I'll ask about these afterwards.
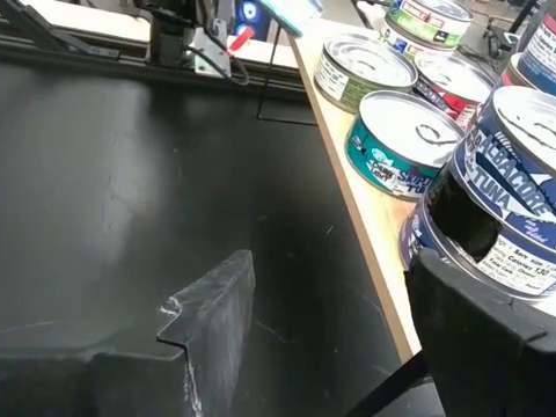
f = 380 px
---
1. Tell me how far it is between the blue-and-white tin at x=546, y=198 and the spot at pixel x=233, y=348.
12.9 cm
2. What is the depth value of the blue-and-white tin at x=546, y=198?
13.7 cm
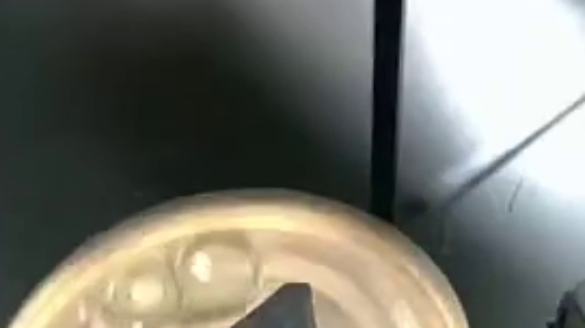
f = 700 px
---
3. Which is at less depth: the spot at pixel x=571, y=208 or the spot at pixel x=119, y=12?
the spot at pixel x=571, y=208
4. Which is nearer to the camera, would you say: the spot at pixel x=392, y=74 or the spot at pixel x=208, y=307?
the spot at pixel x=208, y=307
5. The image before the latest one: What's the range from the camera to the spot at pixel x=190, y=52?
52.9 cm
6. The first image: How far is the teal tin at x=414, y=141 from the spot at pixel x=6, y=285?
32.2 cm
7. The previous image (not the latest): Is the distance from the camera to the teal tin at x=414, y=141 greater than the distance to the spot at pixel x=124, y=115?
no
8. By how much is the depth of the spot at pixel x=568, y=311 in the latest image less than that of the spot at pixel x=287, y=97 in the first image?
48.2 cm
